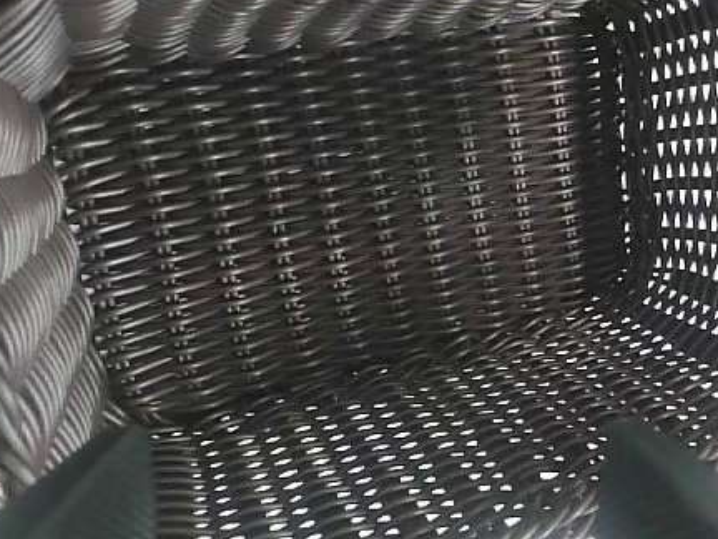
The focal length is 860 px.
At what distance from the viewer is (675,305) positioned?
1.147 feet

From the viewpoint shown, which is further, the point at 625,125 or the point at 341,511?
the point at 625,125

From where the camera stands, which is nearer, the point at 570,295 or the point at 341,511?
the point at 341,511

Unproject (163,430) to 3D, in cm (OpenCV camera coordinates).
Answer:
(-6.7, 5.5, 29.7)

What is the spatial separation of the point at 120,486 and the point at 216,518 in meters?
0.164

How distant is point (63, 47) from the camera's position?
0.233m

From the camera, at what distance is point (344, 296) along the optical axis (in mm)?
318

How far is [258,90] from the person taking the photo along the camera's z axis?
0.291 m

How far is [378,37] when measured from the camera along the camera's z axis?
300 mm

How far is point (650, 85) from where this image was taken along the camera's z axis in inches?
13.36

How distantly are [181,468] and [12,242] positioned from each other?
11.3cm

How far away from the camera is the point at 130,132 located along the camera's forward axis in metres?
0.276

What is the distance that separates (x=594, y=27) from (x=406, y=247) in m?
0.117

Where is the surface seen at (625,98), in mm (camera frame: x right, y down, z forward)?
(109, -70, 350)

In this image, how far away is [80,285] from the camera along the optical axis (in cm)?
27.7

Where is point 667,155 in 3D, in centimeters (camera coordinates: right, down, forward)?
(12.3, -4.5, 34.1)

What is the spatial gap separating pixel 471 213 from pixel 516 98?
1.89 inches

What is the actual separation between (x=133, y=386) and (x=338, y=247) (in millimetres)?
86

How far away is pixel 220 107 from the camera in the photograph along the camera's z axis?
0.287 meters

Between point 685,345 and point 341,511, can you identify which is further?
point 685,345

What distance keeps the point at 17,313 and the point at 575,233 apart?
234 mm
